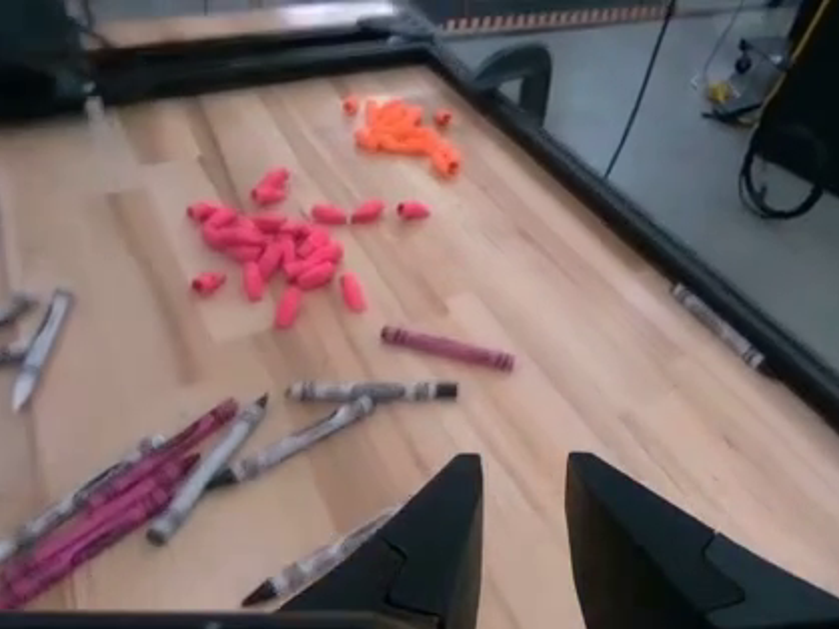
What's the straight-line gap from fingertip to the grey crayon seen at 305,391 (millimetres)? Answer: 256 millimetres.
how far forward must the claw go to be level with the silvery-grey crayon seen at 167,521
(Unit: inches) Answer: 5.7 inches.
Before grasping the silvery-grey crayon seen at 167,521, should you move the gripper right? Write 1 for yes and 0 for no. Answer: 0
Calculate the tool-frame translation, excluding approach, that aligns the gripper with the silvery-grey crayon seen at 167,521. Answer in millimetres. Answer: 143 millimetres left, 109 millimetres down.
